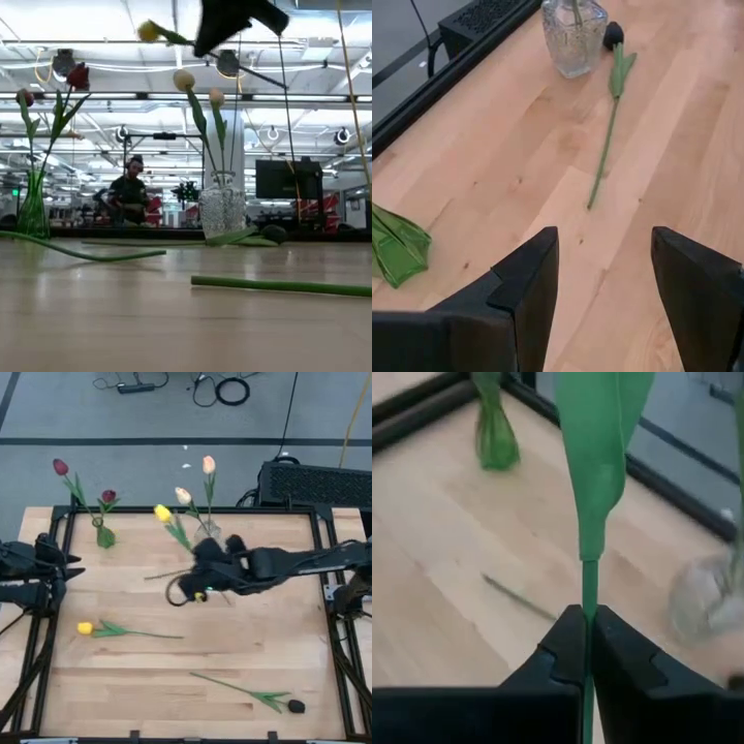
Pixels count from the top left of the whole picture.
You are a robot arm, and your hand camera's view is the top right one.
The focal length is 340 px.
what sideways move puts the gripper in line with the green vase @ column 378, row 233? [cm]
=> left: 17.3 cm
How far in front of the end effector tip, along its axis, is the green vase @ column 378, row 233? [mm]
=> ~148 mm
